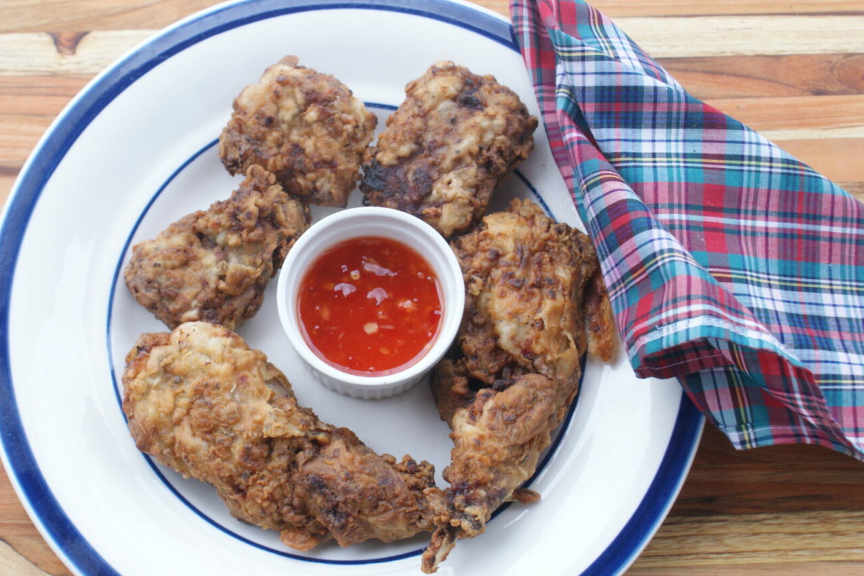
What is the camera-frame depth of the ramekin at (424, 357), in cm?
56.7
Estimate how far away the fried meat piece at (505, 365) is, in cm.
55.2
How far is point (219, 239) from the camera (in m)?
0.55
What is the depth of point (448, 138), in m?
0.57
